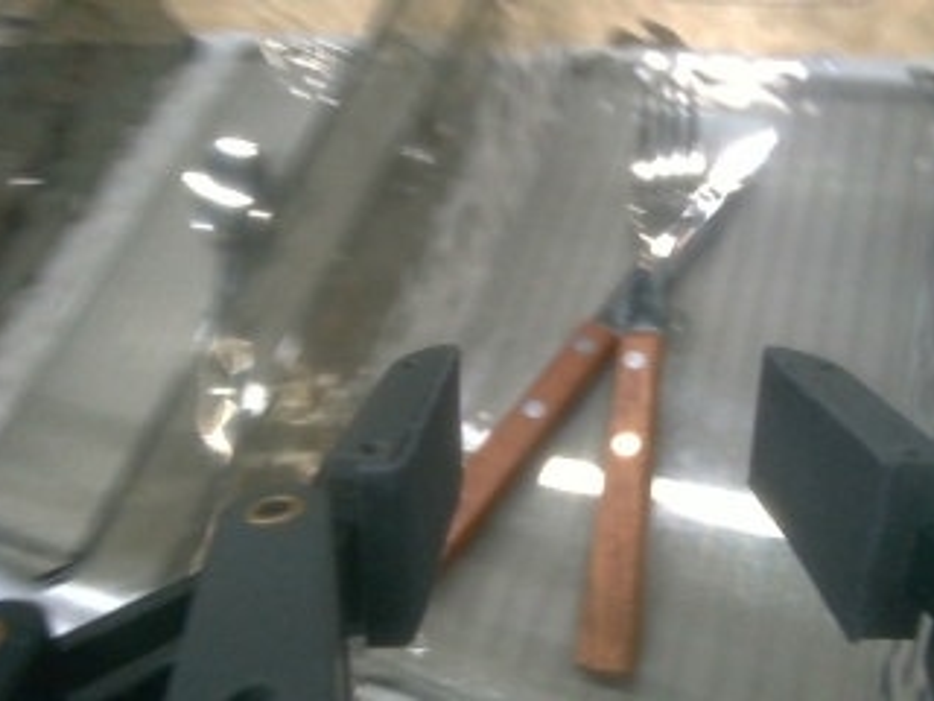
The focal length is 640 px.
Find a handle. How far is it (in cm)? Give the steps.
Location: (608, 629)
Opposite edges: (599, 501), (645, 506)
Span in pixels = √((645 − 599)² + (506 − 501)²) = 46 px
Physical span ≈ 1.3 cm
Depth = focal length × physical span / span in pixels = 640 × 1.3 / 46 = 18.1 cm
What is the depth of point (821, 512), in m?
0.082
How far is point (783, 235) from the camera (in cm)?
22.8
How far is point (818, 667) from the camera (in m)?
0.167
